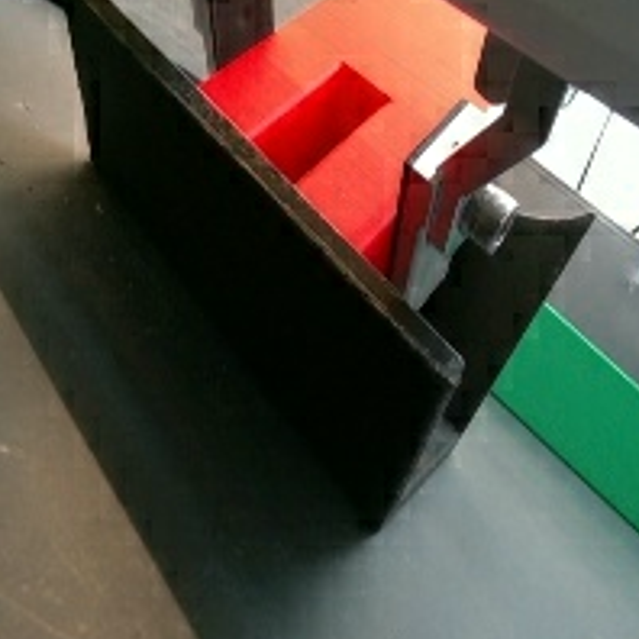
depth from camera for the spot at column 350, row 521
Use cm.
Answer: 10.8 cm
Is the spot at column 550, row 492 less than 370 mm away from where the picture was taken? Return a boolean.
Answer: true
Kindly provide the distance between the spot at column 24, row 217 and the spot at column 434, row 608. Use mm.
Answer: 107 mm
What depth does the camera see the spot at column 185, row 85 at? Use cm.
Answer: 10.4 cm
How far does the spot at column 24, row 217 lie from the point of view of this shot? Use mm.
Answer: 106 mm
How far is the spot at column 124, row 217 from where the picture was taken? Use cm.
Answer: 14.0 cm
